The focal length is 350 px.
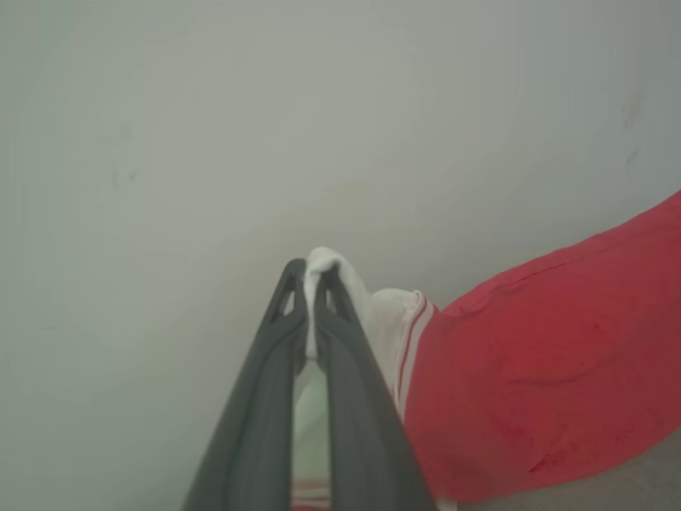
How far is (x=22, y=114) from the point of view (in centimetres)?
22.6

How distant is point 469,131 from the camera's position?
0.370 meters

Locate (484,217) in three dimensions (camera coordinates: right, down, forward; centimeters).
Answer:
(17.2, -4.6, 42.3)

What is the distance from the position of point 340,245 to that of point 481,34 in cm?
24.9

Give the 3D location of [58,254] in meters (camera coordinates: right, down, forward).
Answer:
(-0.233, -0.001, 0.271)

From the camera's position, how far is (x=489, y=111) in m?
0.369

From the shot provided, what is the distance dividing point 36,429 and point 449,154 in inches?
19.96

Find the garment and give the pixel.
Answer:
(580, 355)

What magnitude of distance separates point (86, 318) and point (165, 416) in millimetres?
143

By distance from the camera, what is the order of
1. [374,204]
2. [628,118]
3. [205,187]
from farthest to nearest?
1. [628,118]
2. [374,204]
3. [205,187]

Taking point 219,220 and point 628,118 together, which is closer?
point 219,220

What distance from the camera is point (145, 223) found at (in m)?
0.287

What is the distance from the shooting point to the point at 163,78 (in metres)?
0.251

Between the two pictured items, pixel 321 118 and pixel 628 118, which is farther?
pixel 628 118

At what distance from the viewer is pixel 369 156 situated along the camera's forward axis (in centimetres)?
33.8

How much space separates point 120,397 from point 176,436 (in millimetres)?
84

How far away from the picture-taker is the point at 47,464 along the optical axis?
0.343 meters

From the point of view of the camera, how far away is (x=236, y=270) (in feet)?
1.094
